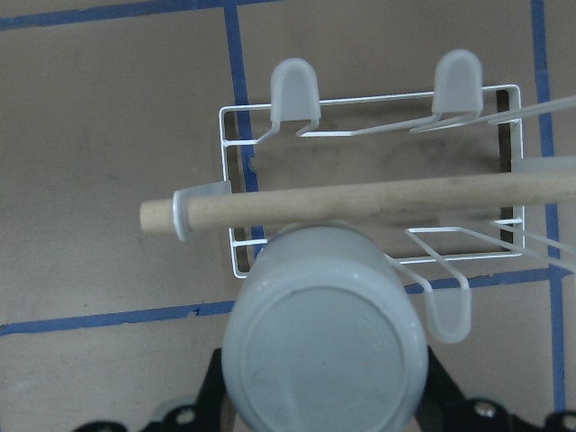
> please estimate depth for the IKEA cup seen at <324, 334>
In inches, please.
around 5.4 in
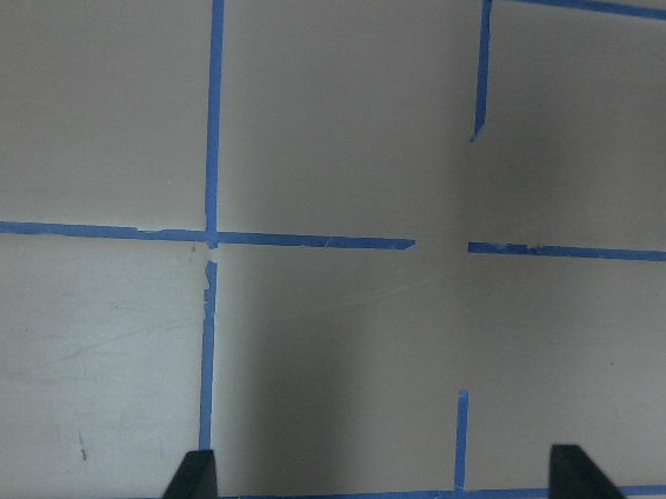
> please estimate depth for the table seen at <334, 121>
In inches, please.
around 19.6 in
